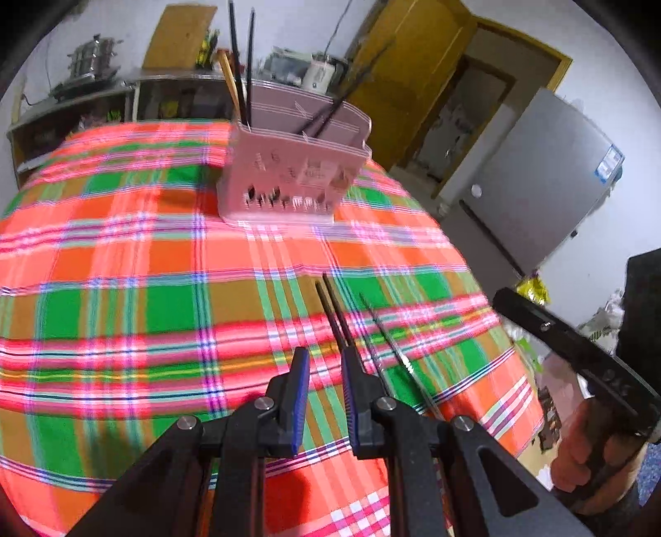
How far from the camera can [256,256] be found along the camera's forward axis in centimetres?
24.4

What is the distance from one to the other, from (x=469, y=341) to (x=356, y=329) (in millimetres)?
169

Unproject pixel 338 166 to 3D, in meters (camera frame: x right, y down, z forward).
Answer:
(0.011, -0.131, 0.250)

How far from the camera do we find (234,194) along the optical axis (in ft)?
0.781

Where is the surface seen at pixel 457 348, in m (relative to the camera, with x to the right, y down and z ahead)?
(0.157, 0.072, 0.274)

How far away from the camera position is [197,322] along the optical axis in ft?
0.592

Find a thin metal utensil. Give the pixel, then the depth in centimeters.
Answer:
[407, 365], 23.2 centimeters

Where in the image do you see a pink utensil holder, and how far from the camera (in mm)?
(297, 173), 241 mm

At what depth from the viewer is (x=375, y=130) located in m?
1.578

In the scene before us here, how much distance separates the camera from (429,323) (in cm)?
28.2

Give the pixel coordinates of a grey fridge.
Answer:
(537,186)

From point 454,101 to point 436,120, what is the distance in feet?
1.497

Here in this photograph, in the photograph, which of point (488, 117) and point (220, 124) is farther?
point (488, 117)

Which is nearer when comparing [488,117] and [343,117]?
[343,117]

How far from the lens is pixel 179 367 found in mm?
155

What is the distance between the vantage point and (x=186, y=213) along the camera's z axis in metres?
0.238

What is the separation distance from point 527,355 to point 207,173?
137.9 centimetres

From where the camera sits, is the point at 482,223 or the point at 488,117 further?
the point at 488,117

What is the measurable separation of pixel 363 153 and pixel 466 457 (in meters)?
0.274

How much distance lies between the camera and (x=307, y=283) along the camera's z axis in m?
0.248
